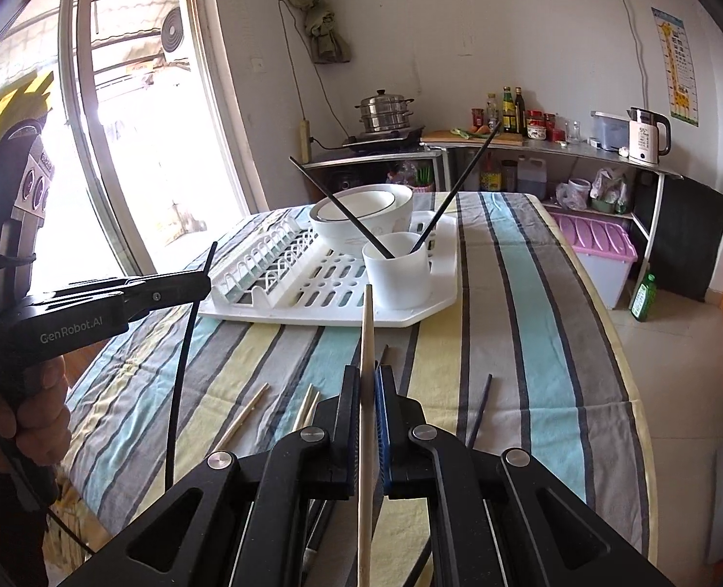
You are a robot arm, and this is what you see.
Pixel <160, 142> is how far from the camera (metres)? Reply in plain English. Along the camera's viewing axis, pixel <160, 142> is 2.160 m out.
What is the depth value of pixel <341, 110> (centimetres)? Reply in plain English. Pixel <341, 110> sits 161.8 cm from the camera.
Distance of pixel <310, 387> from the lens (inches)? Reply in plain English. Pixel <310, 387> sits 10.4 in from the camera.
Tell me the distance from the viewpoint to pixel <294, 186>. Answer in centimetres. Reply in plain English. Relative to the camera, pixel <294, 186> sits at a depth of 145.5 cm.
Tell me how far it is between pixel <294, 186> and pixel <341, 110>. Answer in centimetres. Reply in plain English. Between pixel <294, 186> and pixel <341, 110>, the distance is 64.9 cm.
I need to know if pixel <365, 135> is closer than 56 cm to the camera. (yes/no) no
